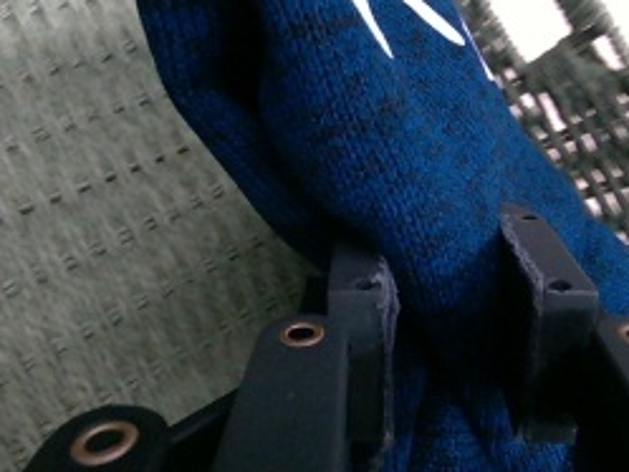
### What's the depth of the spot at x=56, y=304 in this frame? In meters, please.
It's about 0.221 m away.

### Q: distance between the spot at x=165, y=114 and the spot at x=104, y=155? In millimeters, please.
~30 mm

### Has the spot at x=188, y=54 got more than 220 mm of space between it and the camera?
no

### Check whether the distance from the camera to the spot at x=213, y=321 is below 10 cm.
no

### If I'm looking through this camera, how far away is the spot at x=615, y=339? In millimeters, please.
Looks like 67 mm.

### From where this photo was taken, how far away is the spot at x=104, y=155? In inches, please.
9.3 in.

